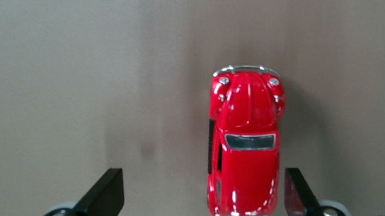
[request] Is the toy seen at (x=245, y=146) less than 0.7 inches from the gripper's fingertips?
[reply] No
